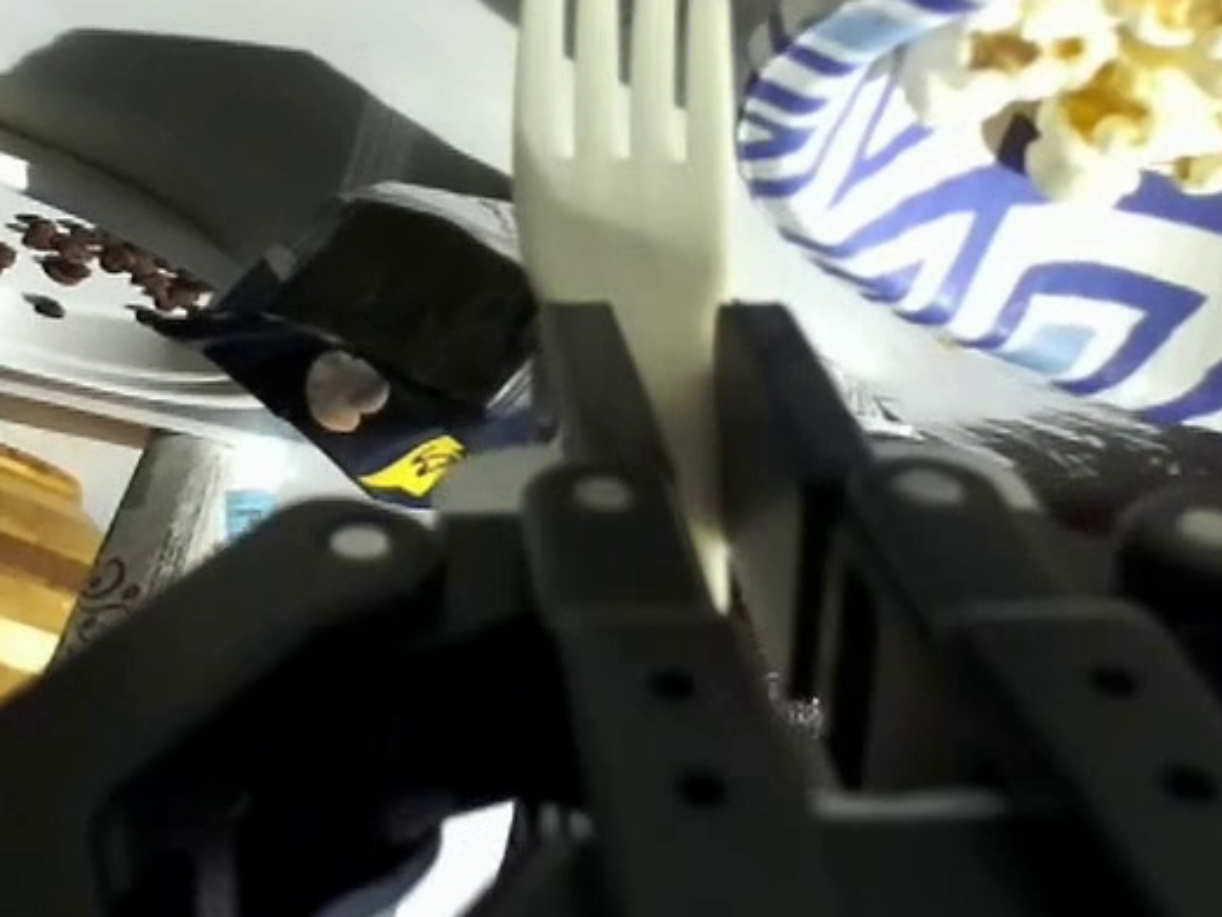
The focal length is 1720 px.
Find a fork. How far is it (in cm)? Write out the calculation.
Position in the image: (621, 137)
Edges: (520, 225), (729, 225)
Apparent span = 729 − 520 = 209 px
Physical span ≈ 2.2 cm
Depth = focal length × physical span / apparent span = 1720 × 2.2 / 209 = 18.1 cm
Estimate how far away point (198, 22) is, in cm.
31.7
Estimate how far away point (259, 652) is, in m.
0.106
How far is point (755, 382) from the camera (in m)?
0.148
